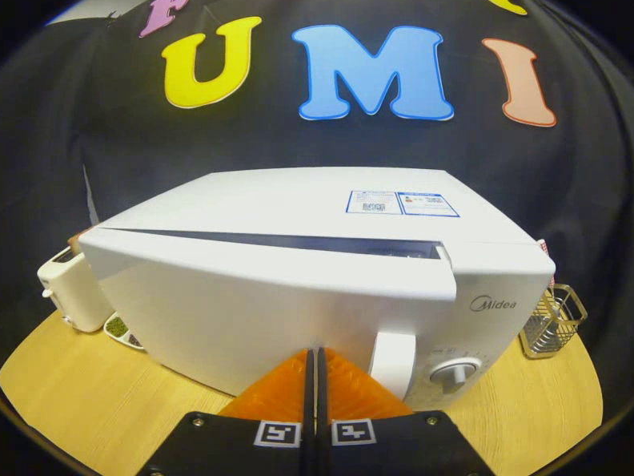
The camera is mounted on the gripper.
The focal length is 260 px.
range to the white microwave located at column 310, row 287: 11.8 centimetres.
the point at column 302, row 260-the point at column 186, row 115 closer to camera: The point at column 302, row 260.
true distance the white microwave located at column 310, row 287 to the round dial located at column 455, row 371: 13.4 centimetres.
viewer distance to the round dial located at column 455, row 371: 14.5 centimetres.
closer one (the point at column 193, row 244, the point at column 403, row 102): The point at column 193, row 244.
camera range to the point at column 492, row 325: 12.6 centimetres.
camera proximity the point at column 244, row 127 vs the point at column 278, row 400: The point at column 278, row 400.
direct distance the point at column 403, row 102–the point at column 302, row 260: 52.0 centimetres.
